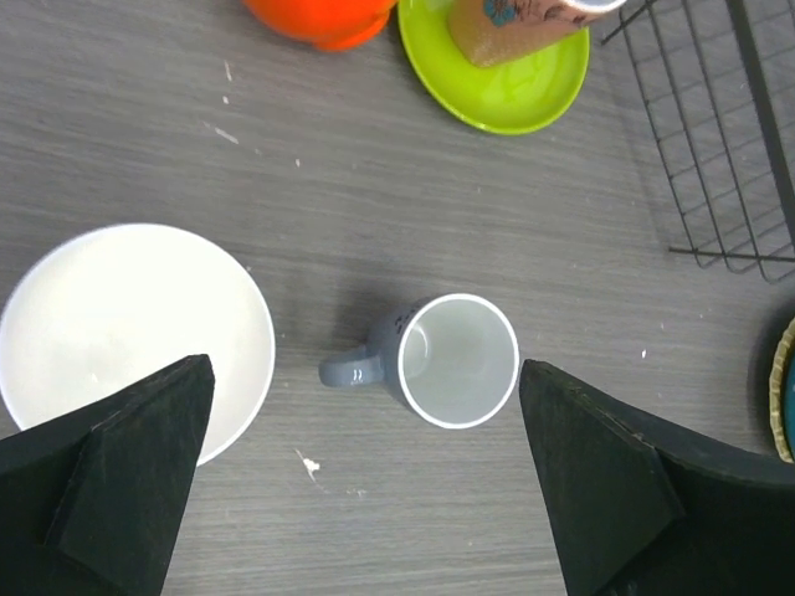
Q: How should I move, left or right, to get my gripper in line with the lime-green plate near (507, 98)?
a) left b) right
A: b
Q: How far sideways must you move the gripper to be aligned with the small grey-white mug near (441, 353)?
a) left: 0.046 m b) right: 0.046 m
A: b
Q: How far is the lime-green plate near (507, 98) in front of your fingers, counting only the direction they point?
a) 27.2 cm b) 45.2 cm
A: a
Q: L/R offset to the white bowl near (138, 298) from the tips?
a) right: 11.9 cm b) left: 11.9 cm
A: b
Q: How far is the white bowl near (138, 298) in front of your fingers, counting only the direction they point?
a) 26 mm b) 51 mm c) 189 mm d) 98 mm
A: d
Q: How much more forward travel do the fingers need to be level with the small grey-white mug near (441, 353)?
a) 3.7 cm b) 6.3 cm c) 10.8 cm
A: c
